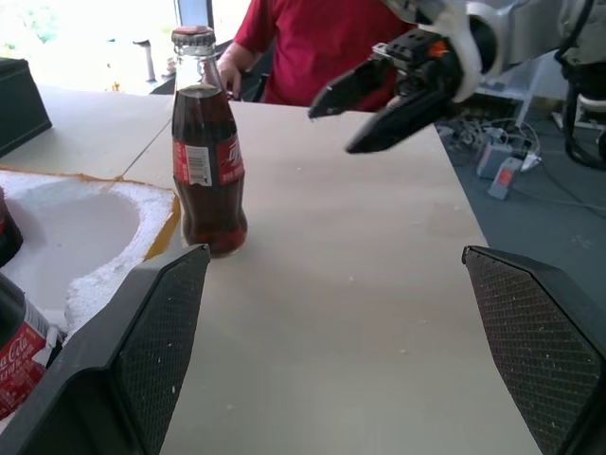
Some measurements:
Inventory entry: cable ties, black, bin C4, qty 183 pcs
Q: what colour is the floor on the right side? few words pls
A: Dark grey-green
Q: Work out how far the point at (349, 232) is from the camera's viewpoint. Give it in cm.
A: 36.7
Q: What's the distance to the red shirt at (311, 43) from the camera position? Give it in cm.
A: 93.0
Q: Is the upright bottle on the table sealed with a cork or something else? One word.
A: Cap
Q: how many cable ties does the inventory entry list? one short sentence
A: The entry lists 183 pcs of cable ties.
Q: Find the distance between the point at (151, 206) and the red shirt at (311, 43). Give it in cm.
A: 85.0
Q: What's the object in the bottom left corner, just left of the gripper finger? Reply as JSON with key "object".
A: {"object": "Coca-Cola bottle"}
